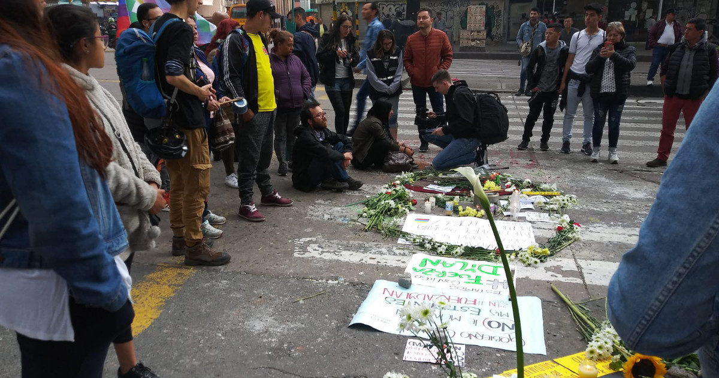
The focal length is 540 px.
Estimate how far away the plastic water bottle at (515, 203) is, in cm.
552.0
